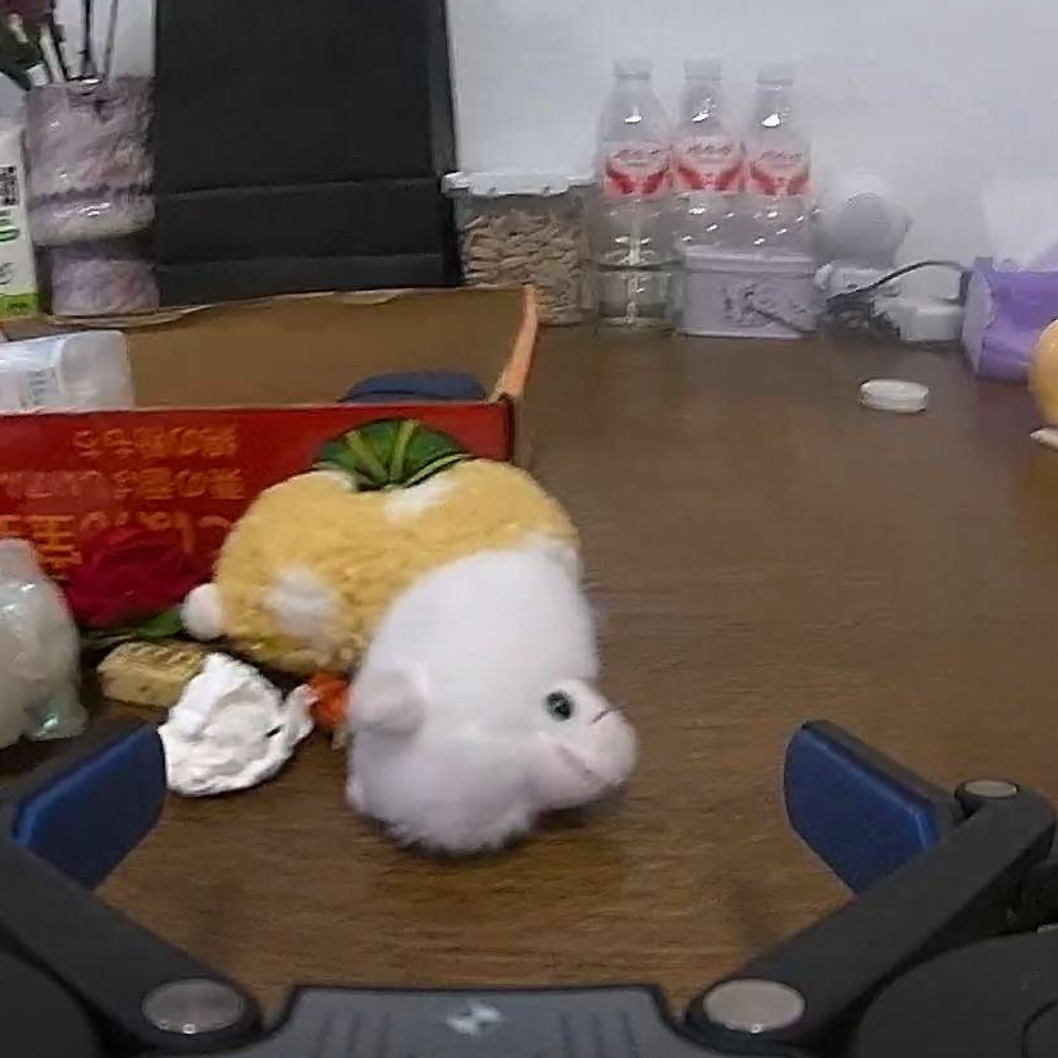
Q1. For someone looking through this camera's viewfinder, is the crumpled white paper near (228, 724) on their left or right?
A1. left

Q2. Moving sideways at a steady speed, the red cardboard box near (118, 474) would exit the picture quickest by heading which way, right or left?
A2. left

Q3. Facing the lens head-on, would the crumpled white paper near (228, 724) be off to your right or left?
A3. right

